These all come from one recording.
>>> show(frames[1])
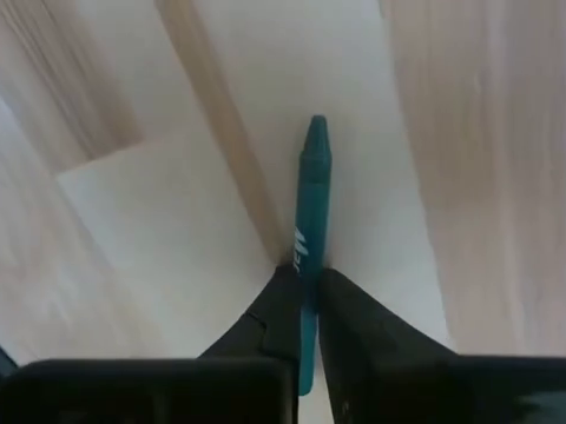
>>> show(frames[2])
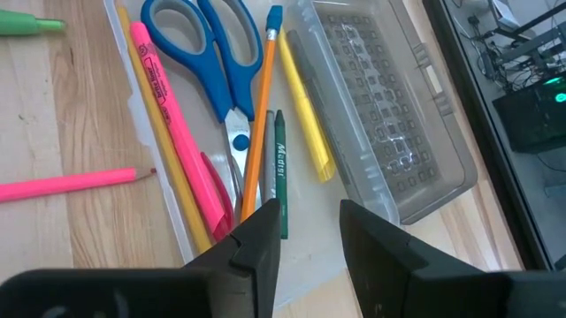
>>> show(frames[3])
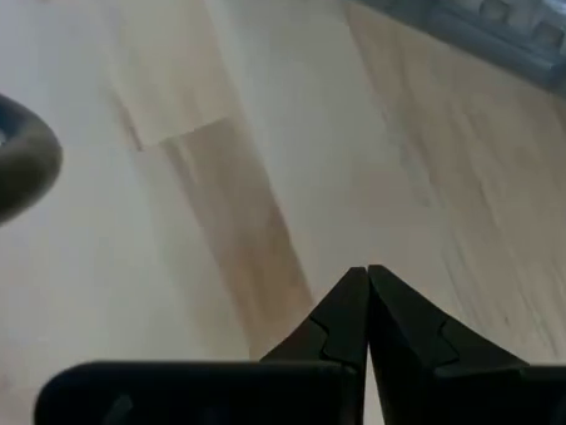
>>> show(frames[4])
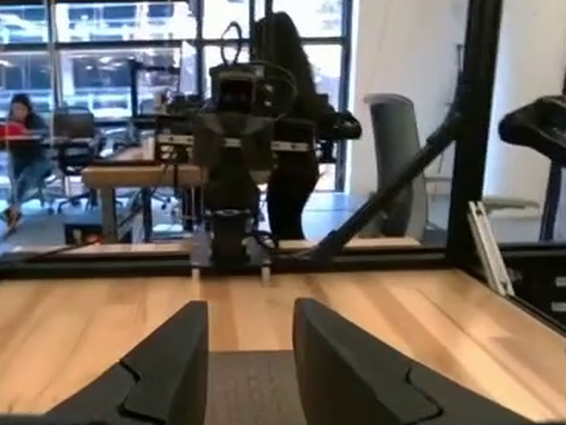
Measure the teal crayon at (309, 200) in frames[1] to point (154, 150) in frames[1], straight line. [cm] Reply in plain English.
It comes to 3.4 cm.

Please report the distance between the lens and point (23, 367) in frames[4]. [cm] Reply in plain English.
Approximately 47.1 cm.

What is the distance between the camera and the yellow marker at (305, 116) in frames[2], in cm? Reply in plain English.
Approximately 20.9 cm.

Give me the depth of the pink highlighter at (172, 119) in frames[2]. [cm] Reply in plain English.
It's 16.4 cm away.

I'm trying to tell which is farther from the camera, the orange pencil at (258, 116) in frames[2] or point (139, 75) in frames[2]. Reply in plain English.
That's the orange pencil at (258, 116) in frames[2].

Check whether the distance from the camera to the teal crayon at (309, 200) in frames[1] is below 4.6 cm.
No.

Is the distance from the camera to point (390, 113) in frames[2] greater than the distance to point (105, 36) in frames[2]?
Yes.

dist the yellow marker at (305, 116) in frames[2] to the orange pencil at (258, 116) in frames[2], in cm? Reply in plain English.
Approximately 3.8 cm.

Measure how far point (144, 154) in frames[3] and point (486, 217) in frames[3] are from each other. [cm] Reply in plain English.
Around 12.0 cm.

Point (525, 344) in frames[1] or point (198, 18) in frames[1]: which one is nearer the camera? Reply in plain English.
Closer: point (198, 18) in frames[1]

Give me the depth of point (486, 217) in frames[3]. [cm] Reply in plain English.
Maybe 13.0 cm.

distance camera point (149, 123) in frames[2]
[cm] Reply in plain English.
Estimated at 16.9 cm.

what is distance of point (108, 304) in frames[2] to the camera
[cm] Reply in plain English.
The depth is 3.6 cm.

